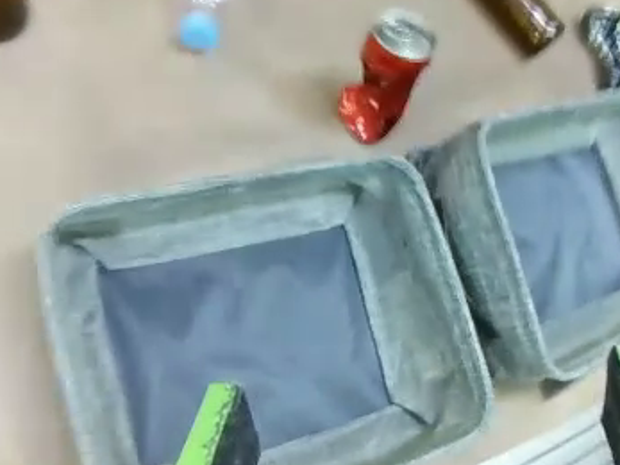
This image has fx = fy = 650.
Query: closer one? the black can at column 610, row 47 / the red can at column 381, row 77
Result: red can
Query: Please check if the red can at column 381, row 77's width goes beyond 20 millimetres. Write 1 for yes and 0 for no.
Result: 1
